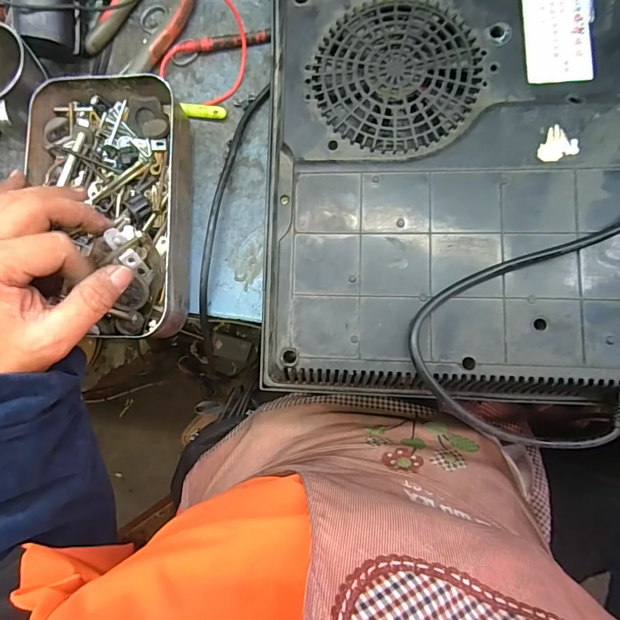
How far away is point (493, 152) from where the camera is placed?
11.88 inches

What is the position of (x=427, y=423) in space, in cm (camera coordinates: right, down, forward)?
(11.0, 10.9, 40.8)

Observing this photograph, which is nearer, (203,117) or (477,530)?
(477,530)

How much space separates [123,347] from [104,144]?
0.823 m

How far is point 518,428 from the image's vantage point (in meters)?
0.634

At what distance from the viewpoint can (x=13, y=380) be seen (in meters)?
0.243

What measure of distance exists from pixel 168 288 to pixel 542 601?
0.301 metres

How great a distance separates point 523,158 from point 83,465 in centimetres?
39.0

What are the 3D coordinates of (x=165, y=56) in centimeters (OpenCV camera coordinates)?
(-13.5, -23.4, 37.0)

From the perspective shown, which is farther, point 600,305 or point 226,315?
point 226,315

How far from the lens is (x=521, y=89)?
12.28 inches

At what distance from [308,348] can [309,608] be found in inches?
5.94

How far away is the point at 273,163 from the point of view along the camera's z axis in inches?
13.42

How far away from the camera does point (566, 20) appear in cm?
31.4

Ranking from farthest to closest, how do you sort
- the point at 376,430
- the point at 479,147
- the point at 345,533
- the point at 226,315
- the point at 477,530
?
the point at 376,430, the point at 226,315, the point at 479,147, the point at 477,530, the point at 345,533

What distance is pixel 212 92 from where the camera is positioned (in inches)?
14.69

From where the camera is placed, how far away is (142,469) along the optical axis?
3.788 feet

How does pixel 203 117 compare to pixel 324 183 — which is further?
pixel 203 117

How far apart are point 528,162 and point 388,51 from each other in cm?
13.0

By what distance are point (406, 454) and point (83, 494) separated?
0.261 metres

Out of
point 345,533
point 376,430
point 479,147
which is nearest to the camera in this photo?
point 345,533

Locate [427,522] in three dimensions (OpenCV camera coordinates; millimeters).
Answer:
(69, 127, 256)

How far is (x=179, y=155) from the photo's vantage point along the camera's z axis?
0.325 meters
